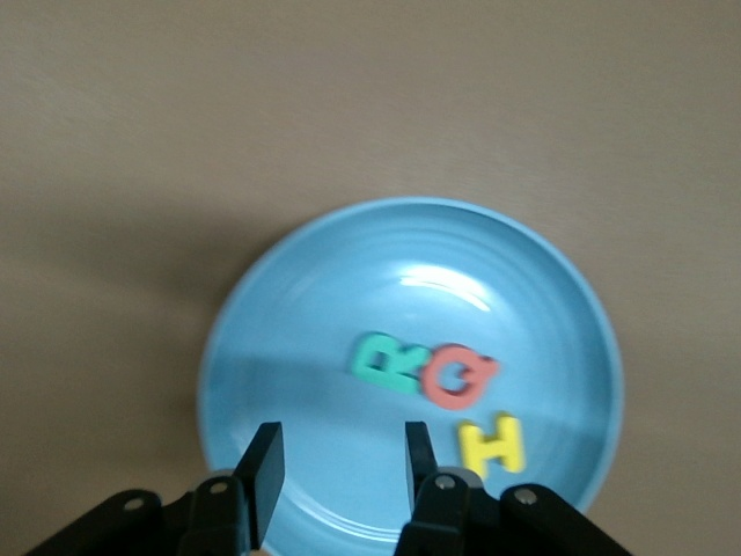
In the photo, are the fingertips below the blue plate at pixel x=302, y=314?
yes
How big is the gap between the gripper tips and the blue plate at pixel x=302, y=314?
2.8 in
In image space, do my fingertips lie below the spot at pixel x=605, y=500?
no
